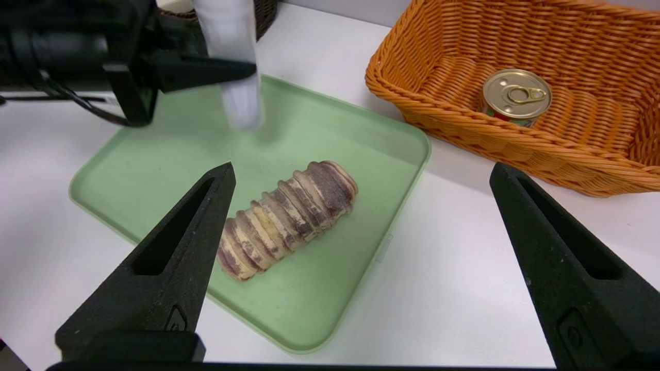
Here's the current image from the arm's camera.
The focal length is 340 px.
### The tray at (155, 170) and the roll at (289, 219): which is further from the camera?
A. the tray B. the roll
A.

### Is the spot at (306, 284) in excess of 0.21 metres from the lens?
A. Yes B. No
A.

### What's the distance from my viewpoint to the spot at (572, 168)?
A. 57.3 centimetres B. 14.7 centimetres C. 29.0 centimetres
C.

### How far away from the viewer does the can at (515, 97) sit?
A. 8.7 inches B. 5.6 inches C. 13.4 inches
C.

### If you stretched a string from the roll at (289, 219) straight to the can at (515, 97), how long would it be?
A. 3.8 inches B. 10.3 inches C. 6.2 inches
B.

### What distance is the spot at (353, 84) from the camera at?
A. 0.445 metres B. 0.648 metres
A.

